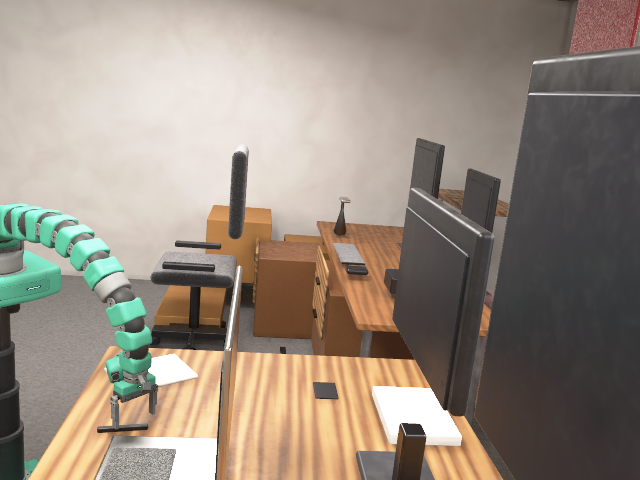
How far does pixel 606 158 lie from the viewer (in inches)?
25.85

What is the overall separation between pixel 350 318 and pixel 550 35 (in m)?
3.340

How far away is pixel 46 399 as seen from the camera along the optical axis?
3.236 meters

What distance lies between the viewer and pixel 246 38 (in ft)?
16.137

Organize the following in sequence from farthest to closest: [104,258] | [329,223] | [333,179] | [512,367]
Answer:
[333,179] > [329,223] > [104,258] > [512,367]

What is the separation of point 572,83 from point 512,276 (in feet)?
0.927

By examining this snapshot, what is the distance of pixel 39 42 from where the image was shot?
4.783 metres

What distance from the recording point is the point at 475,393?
2.999m

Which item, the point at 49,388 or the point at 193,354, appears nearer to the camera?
the point at 193,354

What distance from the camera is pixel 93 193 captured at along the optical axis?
511.1 centimetres

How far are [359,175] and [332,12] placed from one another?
4.553 ft

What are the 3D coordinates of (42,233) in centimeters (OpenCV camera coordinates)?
(-80.8, -1.9, 172.5)

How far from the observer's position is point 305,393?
2013 mm

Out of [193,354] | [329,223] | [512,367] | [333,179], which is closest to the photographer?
[512,367]

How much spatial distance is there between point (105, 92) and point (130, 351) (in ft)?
12.600

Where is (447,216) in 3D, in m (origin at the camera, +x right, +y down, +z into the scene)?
(0.275, -0.051, 1.277)

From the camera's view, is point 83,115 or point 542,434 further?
point 83,115

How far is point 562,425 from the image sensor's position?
0.710m

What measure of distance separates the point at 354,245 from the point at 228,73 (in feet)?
6.533

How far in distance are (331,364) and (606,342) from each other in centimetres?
167.7

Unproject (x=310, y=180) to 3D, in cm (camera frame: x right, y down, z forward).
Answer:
(-8.4, -52.8, 525.4)

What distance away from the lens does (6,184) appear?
5.027 meters

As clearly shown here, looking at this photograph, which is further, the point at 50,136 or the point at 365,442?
the point at 50,136
